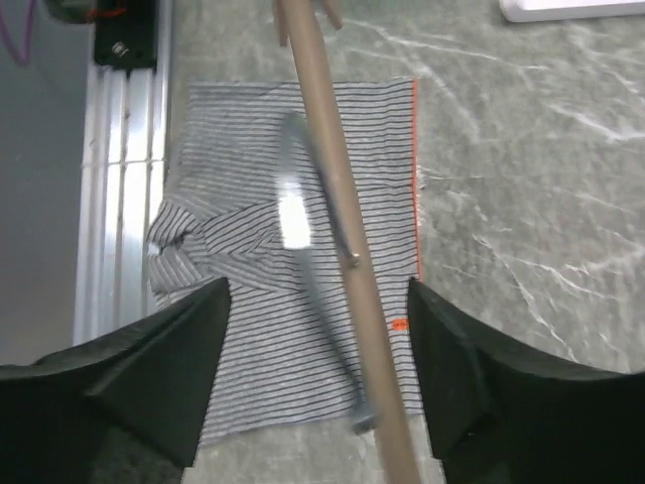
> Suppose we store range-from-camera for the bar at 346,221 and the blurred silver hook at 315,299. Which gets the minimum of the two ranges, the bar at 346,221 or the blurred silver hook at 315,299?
the bar
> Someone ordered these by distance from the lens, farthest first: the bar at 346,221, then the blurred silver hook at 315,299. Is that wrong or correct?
wrong
